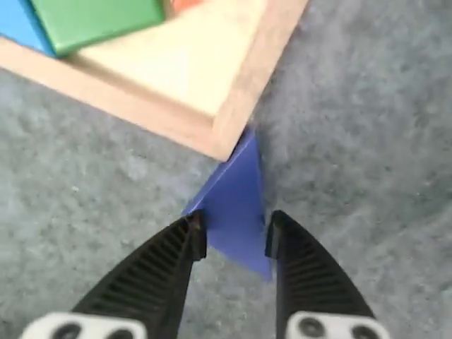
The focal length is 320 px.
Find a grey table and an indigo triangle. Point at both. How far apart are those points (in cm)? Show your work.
Grey table: pixel (367, 106), depth ~ 11.2 cm
Indigo triangle: pixel (236, 190), depth ~ 11.8 cm
Gap in the image plane ~ 5.4 cm
Depth gap = 11.8 - 11.2 = 0.6 cm
Distance = sqrt(gap in the image plane**2 + depth gap**2) = sqrt(5.4**2 + 0.6**2) = 5.4 cm
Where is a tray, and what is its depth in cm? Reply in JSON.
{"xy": [236, 120], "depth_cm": 10.6}
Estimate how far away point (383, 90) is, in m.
0.109
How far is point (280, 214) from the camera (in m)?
0.121
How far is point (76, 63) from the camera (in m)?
0.105
